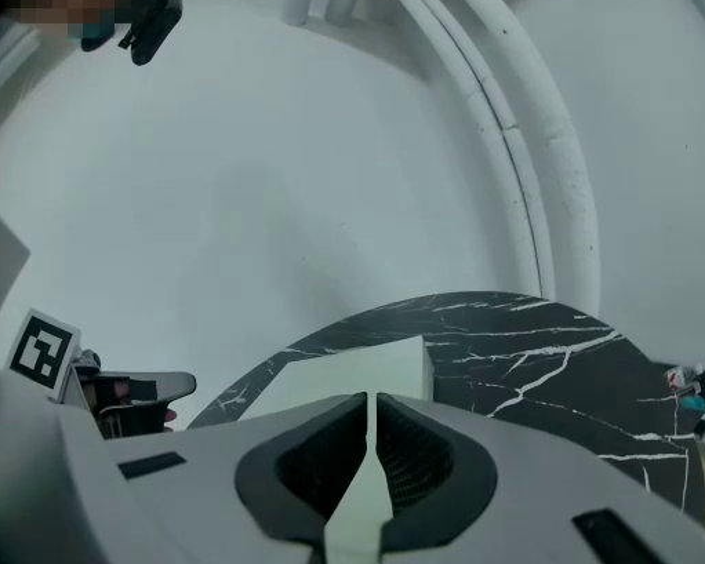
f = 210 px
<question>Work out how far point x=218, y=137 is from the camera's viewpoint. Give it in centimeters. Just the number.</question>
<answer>54.3</answer>
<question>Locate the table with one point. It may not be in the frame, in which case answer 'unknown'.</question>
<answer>x=553, y=361</answer>
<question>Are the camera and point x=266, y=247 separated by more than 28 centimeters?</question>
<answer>Yes.</answer>
